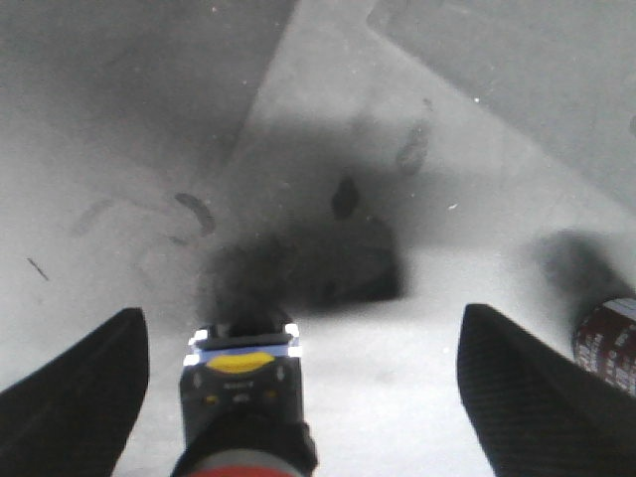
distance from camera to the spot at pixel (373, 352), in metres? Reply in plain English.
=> Along the camera's viewing axis, the spot at pixel (373, 352) is 0.16 m out.
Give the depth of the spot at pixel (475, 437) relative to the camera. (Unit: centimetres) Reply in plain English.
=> The range from the camera to the spot at pixel (475, 437) is 16 cm.
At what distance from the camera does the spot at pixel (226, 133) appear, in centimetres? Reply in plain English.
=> The range from the camera to the spot at pixel (226, 133) is 14 cm.
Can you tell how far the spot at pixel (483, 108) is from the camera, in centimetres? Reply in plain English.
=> The spot at pixel (483, 108) has a depth from the camera of 15 cm.
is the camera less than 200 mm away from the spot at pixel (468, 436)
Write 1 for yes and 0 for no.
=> 1
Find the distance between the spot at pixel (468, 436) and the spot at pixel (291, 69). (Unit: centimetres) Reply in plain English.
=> The spot at pixel (291, 69) lies at a distance from the spot at pixel (468, 436) of about 13 cm.
